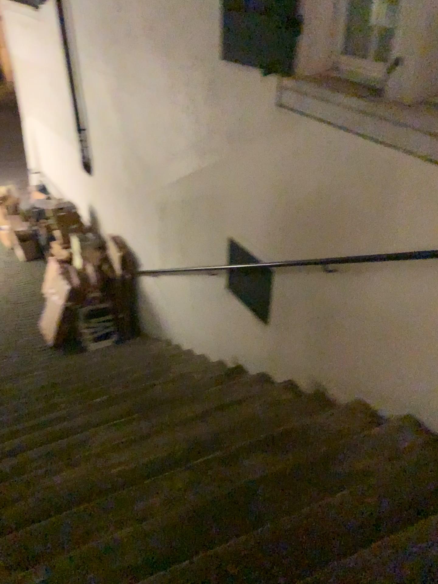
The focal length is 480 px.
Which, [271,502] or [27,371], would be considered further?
[27,371]

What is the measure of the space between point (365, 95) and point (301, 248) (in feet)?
2.87

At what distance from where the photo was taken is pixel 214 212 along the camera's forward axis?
11.7 ft

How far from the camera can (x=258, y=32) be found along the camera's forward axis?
2537 mm

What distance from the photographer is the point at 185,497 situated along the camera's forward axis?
81.6 inches

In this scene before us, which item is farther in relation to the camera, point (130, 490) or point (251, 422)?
point (251, 422)

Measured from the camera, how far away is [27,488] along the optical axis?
2.58m

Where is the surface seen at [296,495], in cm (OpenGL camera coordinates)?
(33, -87, -201)

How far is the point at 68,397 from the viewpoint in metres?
4.05

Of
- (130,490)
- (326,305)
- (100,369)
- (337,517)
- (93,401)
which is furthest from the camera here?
(100,369)

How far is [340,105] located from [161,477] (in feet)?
6.35

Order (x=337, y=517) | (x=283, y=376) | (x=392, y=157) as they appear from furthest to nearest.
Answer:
(x=283, y=376) > (x=392, y=157) > (x=337, y=517)

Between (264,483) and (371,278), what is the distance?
108 centimetres

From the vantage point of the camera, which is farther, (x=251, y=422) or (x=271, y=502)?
(x=251, y=422)

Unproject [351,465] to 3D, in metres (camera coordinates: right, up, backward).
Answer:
(0.59, -0.79, -2.13)

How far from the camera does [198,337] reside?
4.34 meters

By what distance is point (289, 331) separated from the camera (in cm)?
310

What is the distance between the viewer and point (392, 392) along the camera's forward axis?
2402 mm

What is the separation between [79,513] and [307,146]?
6.81 ft

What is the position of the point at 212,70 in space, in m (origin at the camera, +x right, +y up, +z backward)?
(-0.04, 1.36, -3.06)

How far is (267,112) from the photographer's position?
2709 mm

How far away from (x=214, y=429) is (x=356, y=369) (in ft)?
2.89

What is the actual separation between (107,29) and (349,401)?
3.81m
